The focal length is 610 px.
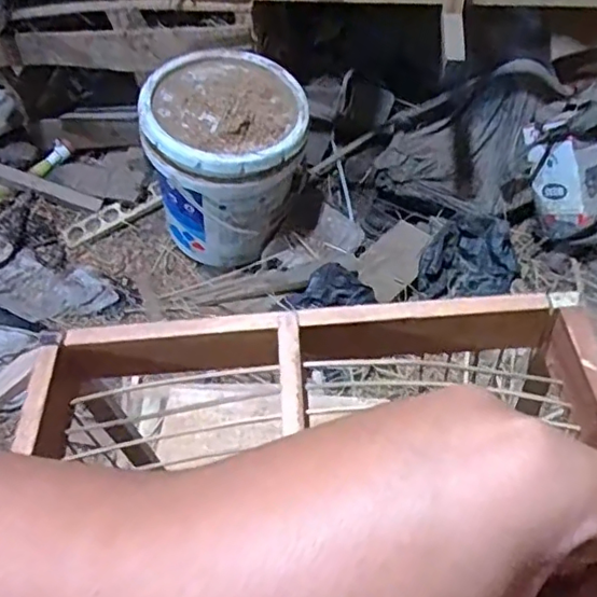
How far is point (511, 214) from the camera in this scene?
130.2 centimetres

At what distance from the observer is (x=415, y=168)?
4.439ft

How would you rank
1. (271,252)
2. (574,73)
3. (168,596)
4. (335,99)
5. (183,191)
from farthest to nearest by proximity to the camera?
1. (335,99)
2. (574,73)
3. (271,252)
4. (183,191)
5. (168,596)

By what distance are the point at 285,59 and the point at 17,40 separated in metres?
0.619

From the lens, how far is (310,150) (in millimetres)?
1481

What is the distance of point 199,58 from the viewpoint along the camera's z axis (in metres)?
1.155

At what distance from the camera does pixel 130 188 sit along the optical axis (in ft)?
4.420

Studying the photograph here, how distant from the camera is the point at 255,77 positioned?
3.738ft

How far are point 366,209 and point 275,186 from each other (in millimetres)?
334

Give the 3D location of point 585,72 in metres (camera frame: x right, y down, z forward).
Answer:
(0.666, -0.524, 1.407)

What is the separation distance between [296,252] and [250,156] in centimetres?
28.4

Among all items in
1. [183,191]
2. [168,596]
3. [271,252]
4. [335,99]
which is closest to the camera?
[168,596]

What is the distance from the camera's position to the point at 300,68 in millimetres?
1552

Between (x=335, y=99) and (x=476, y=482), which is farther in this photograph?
(x=335, y=99)

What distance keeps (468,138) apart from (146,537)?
134.1 centimetres

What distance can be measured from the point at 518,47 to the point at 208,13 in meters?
0.730

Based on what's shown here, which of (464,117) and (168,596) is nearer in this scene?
(168,596)

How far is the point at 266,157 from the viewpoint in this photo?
1024mm

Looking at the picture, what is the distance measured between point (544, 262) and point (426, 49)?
625mm

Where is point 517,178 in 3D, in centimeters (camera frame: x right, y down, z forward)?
(46.5, -25.5, 128.5)

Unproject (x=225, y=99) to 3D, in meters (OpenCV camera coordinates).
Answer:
(-0.134, -0.365, 1.114)

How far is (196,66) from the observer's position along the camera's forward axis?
1152 millimetres

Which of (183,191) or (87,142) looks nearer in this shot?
(183,191)
